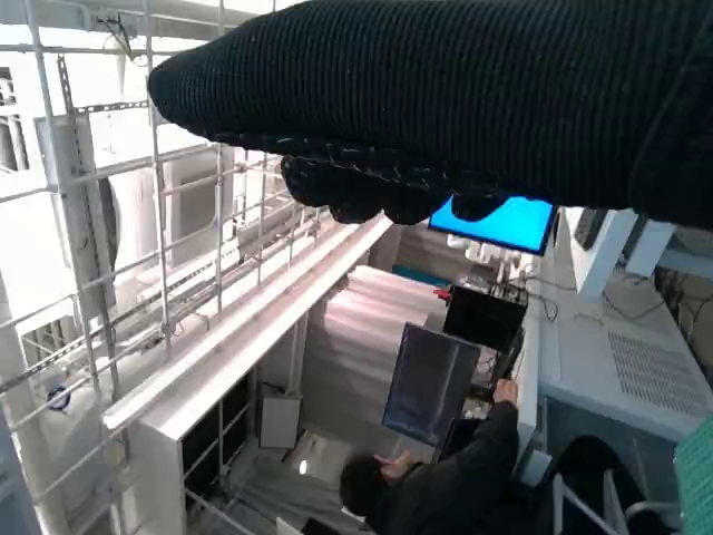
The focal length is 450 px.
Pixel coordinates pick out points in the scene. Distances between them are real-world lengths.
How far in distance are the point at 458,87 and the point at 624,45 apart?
1.9 cm

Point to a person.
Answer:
(446, 480)

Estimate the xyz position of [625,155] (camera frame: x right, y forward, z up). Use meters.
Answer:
(0.033, 0.054, 0.013)

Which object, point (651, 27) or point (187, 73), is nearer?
point (651, 27)

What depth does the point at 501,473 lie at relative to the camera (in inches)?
42.39

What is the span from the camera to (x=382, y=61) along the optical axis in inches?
2.46

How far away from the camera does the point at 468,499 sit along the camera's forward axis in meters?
1.065

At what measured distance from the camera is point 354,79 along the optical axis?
2.55 inches

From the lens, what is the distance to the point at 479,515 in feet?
3.470

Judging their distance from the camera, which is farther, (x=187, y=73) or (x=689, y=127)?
(x=187, y=73)

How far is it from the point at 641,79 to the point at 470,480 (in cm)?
118.7

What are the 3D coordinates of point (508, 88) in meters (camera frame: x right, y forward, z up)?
(0.020, 0.057, 0.023)

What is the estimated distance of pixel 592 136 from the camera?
0.178ft

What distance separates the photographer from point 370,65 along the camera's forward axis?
0.063m

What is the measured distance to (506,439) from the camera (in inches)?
43.48

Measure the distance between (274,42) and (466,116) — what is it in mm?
33

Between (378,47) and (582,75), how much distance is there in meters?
0.027
